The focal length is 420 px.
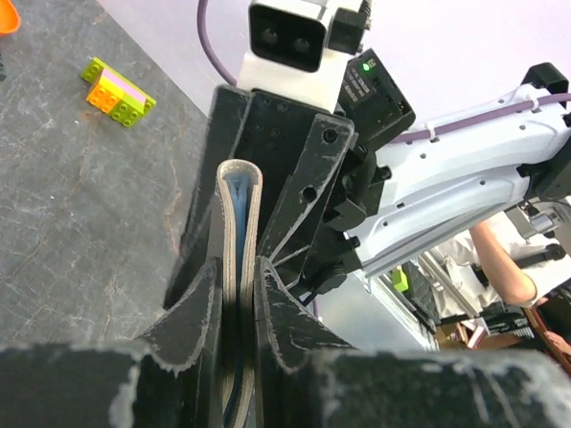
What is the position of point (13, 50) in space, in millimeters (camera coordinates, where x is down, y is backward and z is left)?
(-185, -434, 306)

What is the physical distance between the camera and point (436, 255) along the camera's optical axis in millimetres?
1416

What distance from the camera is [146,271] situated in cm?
41.8

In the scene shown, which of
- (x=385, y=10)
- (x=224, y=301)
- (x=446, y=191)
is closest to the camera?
(x=224, y=301)

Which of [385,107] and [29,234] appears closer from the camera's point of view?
[385,107]

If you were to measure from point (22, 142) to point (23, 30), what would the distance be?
185 mm

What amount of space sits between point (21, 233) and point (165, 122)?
0.322 m

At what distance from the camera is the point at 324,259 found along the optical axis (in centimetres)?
47.8

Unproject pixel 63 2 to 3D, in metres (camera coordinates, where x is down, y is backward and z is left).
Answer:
(-0.306, -0.565, 0.321)

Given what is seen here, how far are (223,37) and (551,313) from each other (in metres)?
3.507

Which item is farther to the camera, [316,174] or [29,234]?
[29,234]

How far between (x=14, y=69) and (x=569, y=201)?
1.016 metres

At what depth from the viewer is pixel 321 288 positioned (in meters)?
0.498

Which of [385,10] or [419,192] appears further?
[385,10]

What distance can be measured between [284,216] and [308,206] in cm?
1.4

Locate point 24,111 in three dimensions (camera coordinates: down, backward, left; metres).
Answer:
(-0.106, -0.401, 0.270)

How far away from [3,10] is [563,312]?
12.573 feet

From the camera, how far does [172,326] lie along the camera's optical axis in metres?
0.084

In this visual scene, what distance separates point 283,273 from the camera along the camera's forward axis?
24.9 centimetres

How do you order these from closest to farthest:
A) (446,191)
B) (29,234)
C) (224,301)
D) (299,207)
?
(224,301)
(299,207)
(29,234)
(446,191)

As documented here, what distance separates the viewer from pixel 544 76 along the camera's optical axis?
0.412 m

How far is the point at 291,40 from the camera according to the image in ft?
0.713

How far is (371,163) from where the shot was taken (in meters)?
0.358
